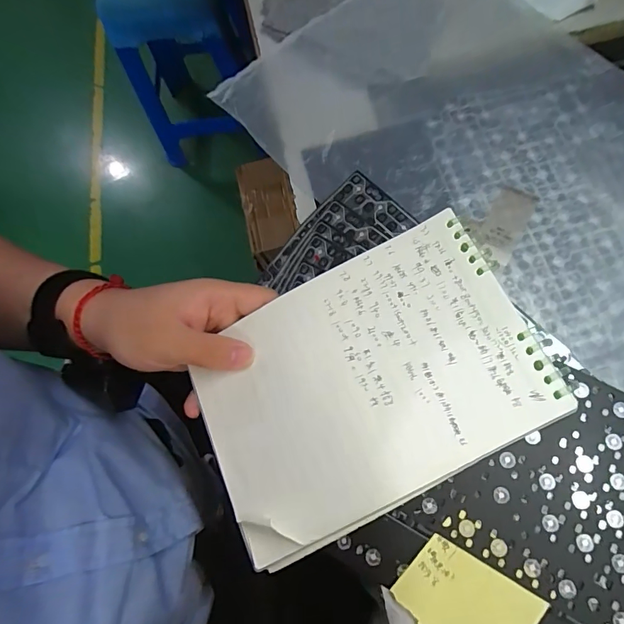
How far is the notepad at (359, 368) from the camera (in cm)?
25.8
